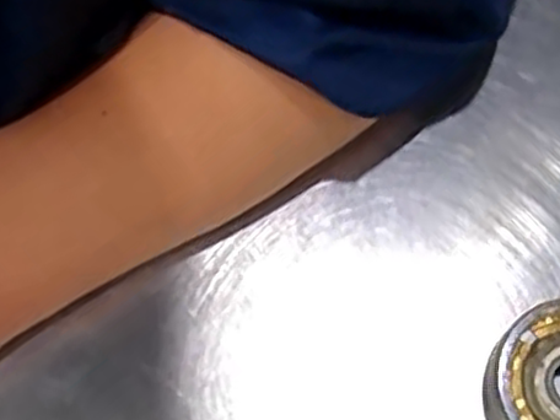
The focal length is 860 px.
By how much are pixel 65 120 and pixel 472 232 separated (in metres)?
0.13

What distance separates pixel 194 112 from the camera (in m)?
0.25

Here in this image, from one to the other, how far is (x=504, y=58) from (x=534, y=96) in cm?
1.8

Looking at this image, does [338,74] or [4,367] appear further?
[4,367]

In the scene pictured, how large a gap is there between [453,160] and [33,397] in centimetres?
15.5

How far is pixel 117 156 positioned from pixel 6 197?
33 mm

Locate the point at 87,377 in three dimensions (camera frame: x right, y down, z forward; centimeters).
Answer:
(-5.9, 5.2, 28.1)

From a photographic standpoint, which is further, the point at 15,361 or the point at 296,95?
the point at 15,361

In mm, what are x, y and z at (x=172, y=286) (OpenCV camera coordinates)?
(-35, 25, 289)

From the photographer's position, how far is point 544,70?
305 mm

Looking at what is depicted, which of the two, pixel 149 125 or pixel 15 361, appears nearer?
pixel 149 125

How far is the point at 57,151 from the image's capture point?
255 mm

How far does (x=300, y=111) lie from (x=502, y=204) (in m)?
0.08

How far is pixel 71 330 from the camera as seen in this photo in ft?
0.94

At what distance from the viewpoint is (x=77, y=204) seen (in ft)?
0.84

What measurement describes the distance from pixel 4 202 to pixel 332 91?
0.325ft

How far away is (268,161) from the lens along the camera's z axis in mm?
265

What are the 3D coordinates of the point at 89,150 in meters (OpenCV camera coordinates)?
(-0.054, -0.017, 0.255)

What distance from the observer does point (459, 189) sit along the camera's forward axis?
29.2cm

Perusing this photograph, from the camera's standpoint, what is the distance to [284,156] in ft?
0.87

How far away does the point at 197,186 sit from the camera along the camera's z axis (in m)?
0.26
